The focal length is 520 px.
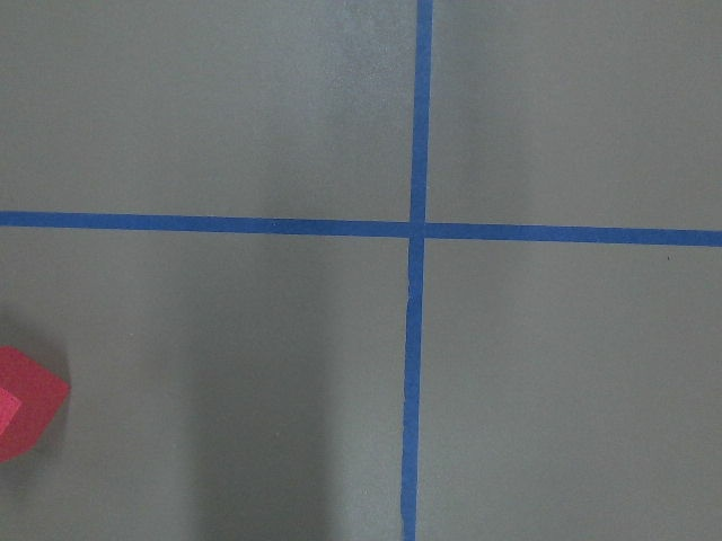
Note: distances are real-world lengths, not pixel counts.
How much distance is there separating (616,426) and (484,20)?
27.6cm

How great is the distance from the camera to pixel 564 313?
334 mm

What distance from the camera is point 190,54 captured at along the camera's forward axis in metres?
0.342

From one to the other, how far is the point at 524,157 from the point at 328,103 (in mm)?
131

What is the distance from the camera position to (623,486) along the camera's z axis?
332 mm

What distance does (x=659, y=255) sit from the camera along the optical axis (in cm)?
33.4

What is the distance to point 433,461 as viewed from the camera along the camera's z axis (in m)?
0.334

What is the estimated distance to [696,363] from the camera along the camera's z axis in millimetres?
332

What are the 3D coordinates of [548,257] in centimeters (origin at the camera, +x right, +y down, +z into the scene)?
(12.1, -0.7, 33.5)

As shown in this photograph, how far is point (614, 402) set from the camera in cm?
33.3

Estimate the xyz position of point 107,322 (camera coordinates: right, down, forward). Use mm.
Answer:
(-166, 36, 340)

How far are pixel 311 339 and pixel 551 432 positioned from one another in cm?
16.4

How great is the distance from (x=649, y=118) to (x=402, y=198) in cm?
16.8

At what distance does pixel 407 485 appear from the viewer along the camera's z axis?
33.4 cm

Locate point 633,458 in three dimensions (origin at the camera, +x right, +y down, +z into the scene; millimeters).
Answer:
(174, 121, 332)

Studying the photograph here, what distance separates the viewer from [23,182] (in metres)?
0.343

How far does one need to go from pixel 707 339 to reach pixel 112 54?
430 millimetres

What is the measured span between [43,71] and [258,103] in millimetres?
146
